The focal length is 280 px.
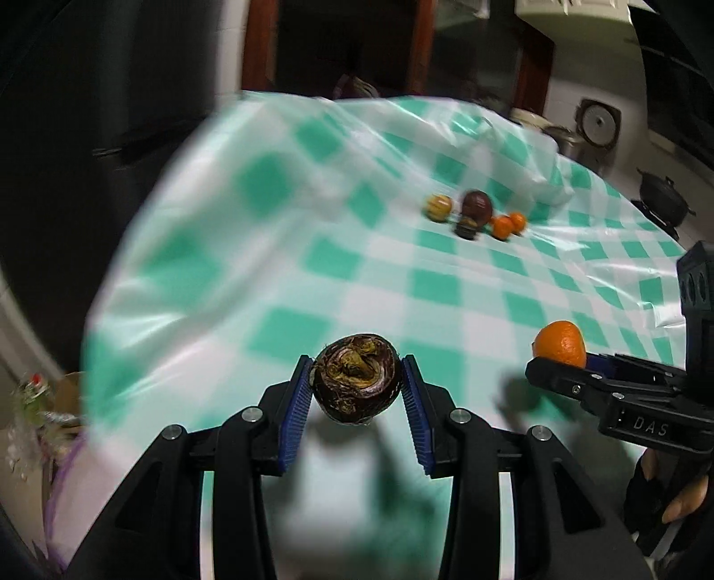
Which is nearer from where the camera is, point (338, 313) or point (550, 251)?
point (338, 313)

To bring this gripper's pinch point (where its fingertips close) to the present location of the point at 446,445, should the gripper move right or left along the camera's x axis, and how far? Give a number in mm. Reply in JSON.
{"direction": "right", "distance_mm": 25}

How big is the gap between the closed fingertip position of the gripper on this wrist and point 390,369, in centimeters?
2.5

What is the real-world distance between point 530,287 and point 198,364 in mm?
373

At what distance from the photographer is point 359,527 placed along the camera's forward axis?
107mm

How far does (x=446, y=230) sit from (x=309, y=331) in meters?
0.291

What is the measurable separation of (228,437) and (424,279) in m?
0.256

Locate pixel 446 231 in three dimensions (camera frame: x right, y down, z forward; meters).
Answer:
(0.138, -0.098, 0.402)

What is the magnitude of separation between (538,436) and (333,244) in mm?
277

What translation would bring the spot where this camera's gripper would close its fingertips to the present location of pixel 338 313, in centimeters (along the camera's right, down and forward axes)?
(-1.6, -1.9, 10.2)

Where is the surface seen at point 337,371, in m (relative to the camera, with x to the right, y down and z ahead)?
(-0.008, 0.031, 0.107)

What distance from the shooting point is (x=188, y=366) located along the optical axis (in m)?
0.167

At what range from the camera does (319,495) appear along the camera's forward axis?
120 millimetres

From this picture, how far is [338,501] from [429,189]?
487mm

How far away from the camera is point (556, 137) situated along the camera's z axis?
2.543 feet

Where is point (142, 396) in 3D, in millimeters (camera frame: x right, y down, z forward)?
(-150, 71, 138)

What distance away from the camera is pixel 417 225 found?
404 millimetres

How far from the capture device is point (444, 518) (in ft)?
0.364

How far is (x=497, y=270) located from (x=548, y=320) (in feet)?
0.328

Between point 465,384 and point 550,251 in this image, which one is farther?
point 550,251

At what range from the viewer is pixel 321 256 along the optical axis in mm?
289

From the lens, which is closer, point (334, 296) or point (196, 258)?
point (196, 258)

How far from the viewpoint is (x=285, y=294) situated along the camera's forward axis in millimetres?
240

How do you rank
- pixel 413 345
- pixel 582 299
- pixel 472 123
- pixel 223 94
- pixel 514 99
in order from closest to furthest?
pixel 413 345 → pixel 582 299 → pixel 472 123 → pixel 223 94 → pixel 514 99

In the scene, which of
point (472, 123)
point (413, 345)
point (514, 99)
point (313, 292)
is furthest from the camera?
point (514, 99)

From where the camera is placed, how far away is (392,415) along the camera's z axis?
165 millimetres

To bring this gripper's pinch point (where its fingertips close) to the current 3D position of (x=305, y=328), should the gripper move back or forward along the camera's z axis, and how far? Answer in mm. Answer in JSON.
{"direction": "forward", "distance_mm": 84}
